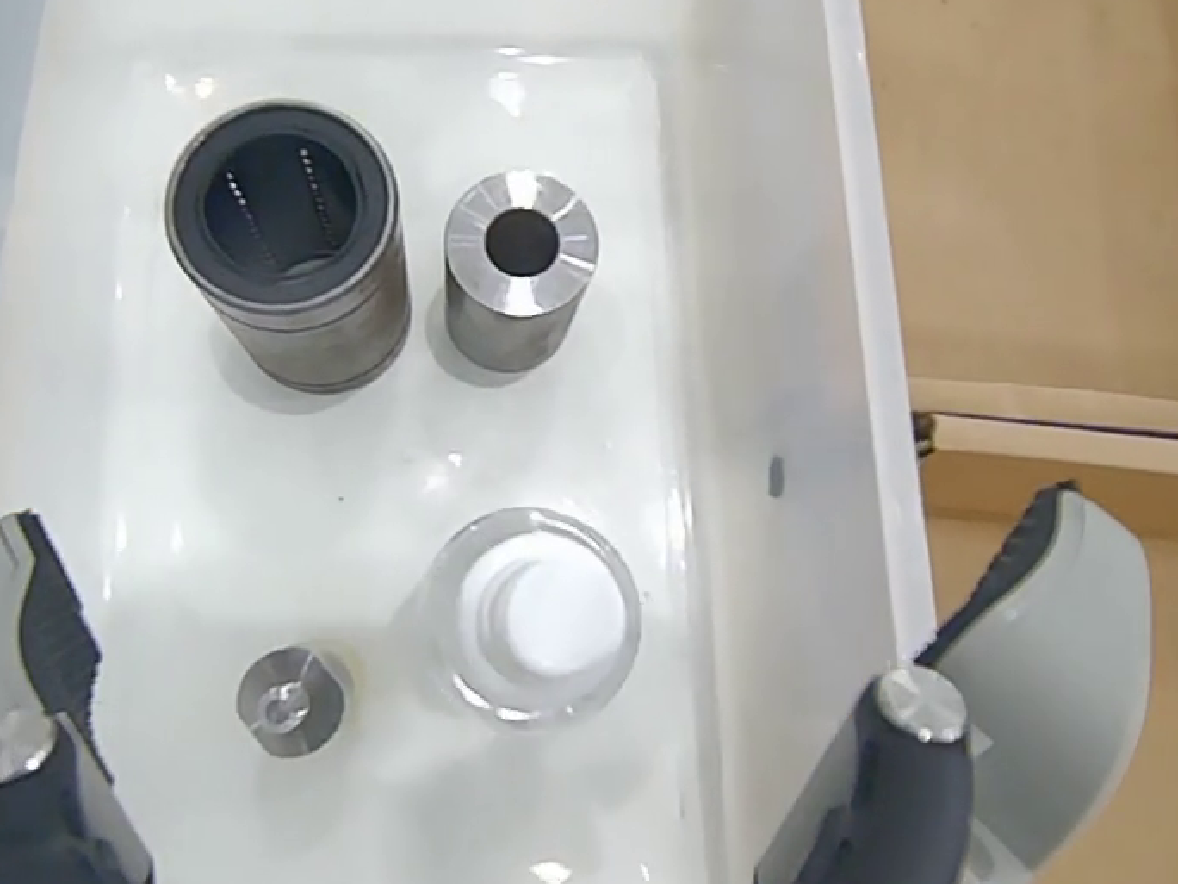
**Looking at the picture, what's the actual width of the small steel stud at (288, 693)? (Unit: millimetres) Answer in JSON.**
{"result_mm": 24}

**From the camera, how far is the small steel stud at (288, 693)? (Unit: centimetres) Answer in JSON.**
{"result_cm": 18.6}

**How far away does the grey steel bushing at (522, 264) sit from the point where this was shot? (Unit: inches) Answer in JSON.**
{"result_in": 8.4}

